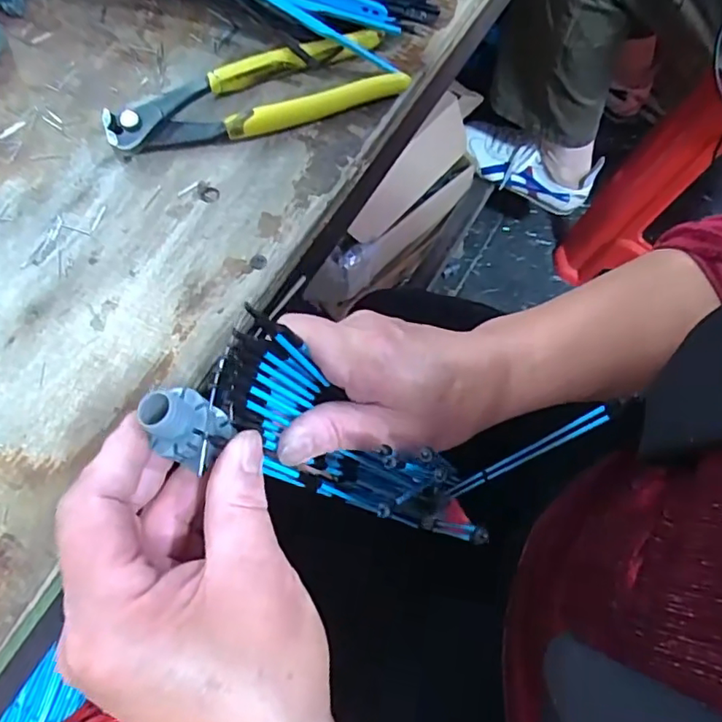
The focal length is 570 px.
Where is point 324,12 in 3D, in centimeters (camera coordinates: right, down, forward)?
(-2.1, -19.9, 32.6)

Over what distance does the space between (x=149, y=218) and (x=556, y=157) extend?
78.6 cm

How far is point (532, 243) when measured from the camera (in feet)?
3.94

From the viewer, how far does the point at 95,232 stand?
0.982 feet

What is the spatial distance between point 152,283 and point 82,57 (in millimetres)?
164

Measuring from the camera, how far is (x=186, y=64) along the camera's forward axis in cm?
33.8

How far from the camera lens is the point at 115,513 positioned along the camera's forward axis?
0.17m

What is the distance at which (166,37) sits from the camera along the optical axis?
346 millimetres

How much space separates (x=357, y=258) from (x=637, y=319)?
2.247 ft

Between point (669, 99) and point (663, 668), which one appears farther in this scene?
point (669, 99)

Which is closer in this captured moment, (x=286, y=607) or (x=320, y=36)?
(x=286, y=607)

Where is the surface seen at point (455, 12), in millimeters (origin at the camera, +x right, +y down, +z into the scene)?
(59, -216, 355)

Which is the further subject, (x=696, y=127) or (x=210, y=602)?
(x=696, y=127)

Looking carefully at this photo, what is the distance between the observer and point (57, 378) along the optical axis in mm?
270

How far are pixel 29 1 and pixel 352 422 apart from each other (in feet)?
1.12

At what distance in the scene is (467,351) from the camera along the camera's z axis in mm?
247

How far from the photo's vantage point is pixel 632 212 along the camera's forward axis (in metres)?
0.97

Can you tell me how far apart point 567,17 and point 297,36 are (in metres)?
0.48

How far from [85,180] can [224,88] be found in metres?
0.09

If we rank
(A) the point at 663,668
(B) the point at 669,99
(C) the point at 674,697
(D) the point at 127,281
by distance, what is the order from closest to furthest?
(C) the point at 674,697 → (A) the point at 663,668 → (D) the point at 127,281 → (B) the point at 669,99

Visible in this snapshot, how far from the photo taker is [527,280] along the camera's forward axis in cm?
117.9

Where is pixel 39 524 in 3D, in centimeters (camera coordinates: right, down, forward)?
(-13.8, 7.0, 24.6)

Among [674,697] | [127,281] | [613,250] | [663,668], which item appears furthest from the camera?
[613,250]
